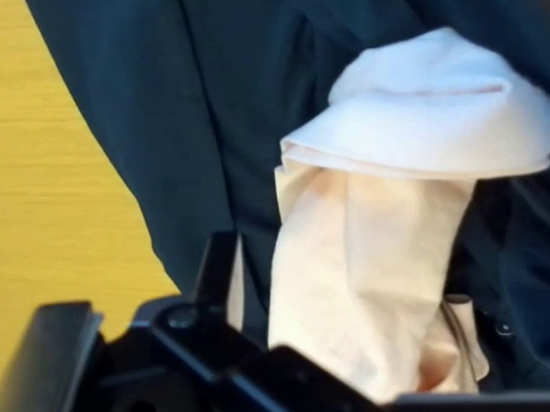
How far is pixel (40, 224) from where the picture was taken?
36.1 cm
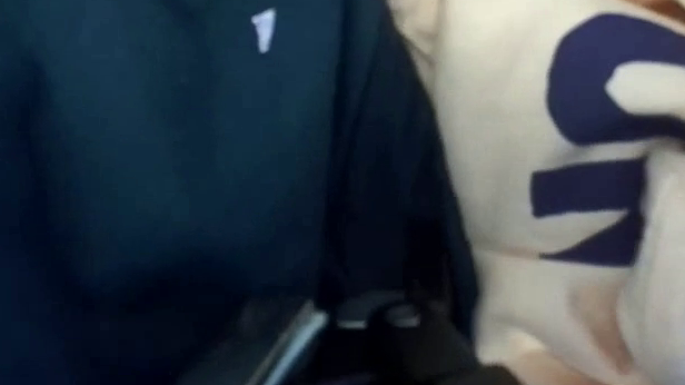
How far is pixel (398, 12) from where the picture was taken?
15.7 cm
